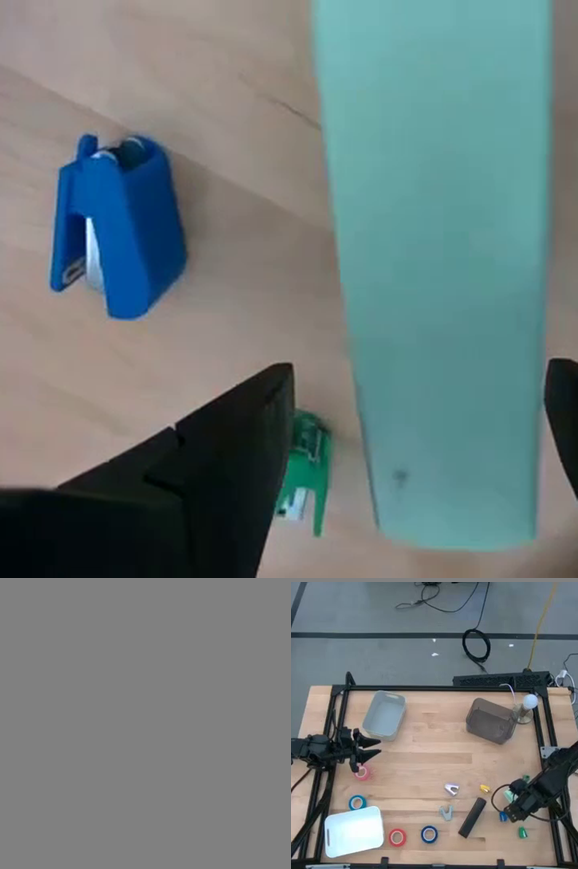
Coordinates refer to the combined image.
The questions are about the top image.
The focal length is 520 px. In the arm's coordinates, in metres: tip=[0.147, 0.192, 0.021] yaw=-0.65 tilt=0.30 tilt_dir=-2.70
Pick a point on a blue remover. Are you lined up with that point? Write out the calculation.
Blue remover: at (118, 241)
Spot straight below the gripper: (418, 379)
Gap right in the picture ≈ -0.064 m
Gap up in the picture ≈ 0.024 m
Picture right, in the arm's axes = (cos(yaw), sin(yaw)) = (cos(-0.65), sin(-0.65)) = (0.796, -0.605)
Picture up, in the arm's axes = (-sin(yaw), cos(yaw)) = (0.605, 0.796)
Move = gap right * picture right + gap up * picture up = -0.064 * (0.796, -0.605) + 0.024 * (0.605, 0.796) = (-0.036, 0.058) m
Goal = tip + move = (0.147, 0.192) + (-0.036, 0.058) = (0.111, 0.250) m
Distance to move = sqrt((-0.036)^2 + 0.058^2) = 0.068 m
Lined up (within 0.02 m)? 0.068 >= 0.02, so no
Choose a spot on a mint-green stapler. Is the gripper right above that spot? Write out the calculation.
Mint-green stapler: at (434, 259)
Spot straight below the gripper: (418, 379)
Gap right in the picture ≈ 0.001 m
Gap up in the picture ≈ 0.045 m
Picture right, in the arm's axes = (cos(yaw), sin(yaw)) = (cos(-0.65), sin(-0.65)) = (0.796, -0.605)
Picture up, in the arm's axes = (-sin(yaw), cos(yaw)) = (0.605, 0.796)
Move = gap right * picture right + gap up * picture up = 0.001 * (0.796, -0.605) + 0.045 * (0.605, 0.796) = (0.028, 0.035) m
Goal = tip + move = (0.147, 0.192) + (0.028, 0.035) = (0.175, 0.227) m
Distance to move = sqrt(0.028^2 + 0.035^2) = 0.045 m
Lined up (within 0.02 m)? 0.045 >= 0.02, so no
